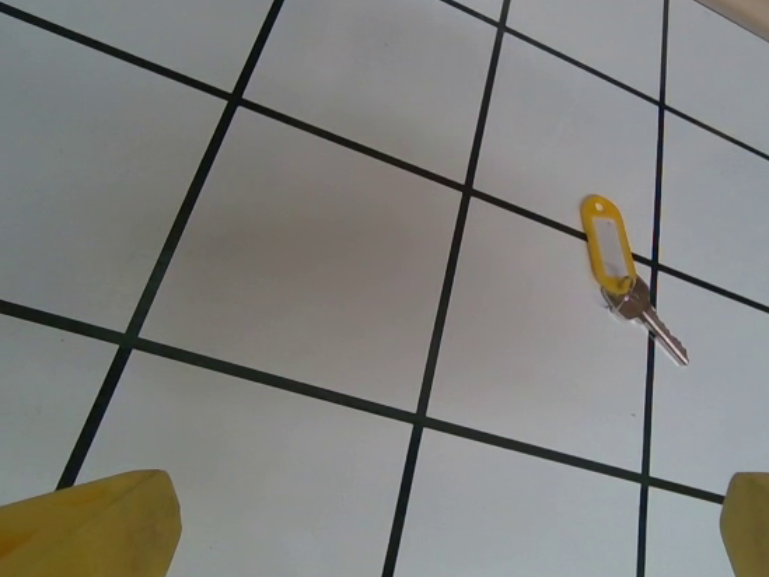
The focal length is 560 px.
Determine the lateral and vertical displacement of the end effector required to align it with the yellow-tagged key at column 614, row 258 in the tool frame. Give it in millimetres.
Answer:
77 mm to the right, then 26 mm down
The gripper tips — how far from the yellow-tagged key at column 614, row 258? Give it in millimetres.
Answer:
Approximately 188 mm
